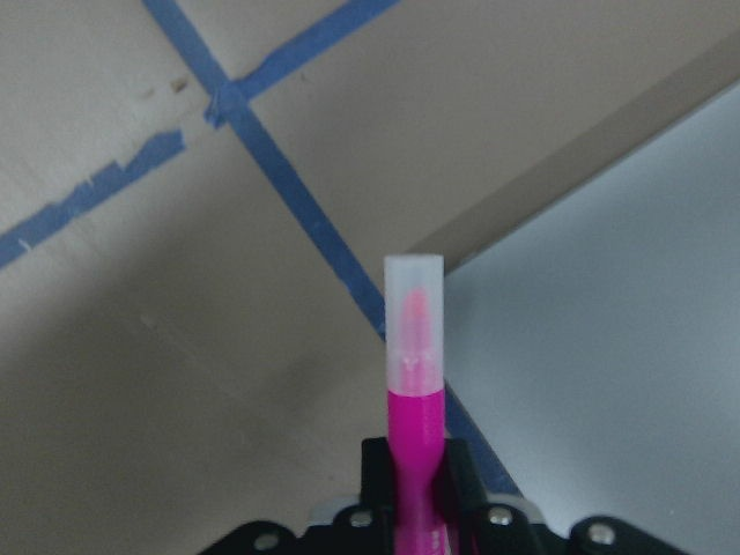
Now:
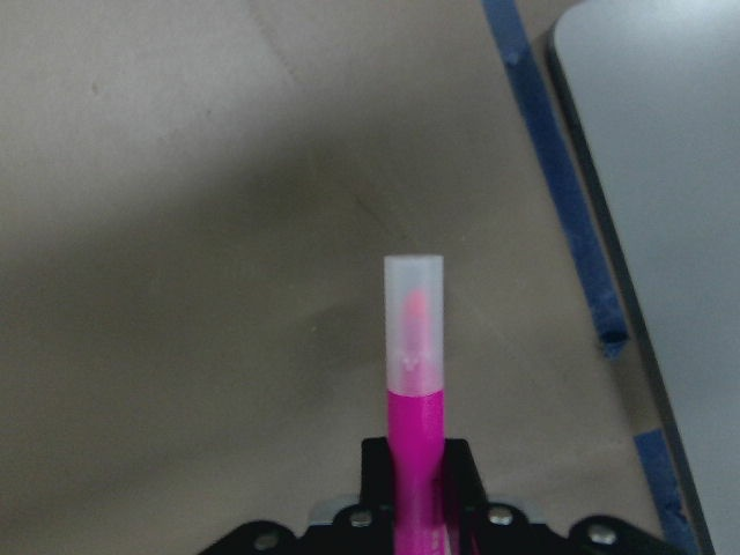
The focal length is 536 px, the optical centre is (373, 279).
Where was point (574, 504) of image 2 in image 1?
out of view
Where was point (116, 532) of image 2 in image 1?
out of view
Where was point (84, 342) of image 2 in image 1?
out of view
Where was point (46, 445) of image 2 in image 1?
out of view
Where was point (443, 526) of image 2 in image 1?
on the gripper
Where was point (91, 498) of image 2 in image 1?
out of view
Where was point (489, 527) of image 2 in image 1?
on the gripper
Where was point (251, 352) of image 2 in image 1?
out of view
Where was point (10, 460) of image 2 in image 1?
out of view
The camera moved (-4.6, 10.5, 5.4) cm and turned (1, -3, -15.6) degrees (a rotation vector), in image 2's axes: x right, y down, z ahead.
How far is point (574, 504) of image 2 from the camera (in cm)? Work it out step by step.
Match in image 1: out of view, so can't triangulate
Estimated depth ~ 18.2 cm
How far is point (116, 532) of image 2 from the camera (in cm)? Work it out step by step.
Match in image 1: out of view, so can't triangulate
Estimated depth ~ 18.2 cm
